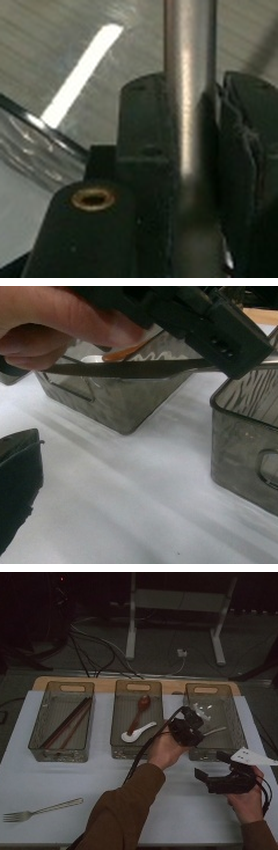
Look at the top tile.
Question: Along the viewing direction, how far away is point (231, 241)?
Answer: ~85 mm.

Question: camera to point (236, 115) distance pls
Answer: ~88 mm.

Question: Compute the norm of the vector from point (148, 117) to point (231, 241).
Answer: ~25 mm.

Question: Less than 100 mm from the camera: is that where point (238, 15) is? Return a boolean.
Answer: False

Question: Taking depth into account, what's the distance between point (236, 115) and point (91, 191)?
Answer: ~29 mm.

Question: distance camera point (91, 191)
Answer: ~75 mm.

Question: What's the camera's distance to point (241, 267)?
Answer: ~80 mm.

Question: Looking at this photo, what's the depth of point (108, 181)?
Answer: ~78 mm.

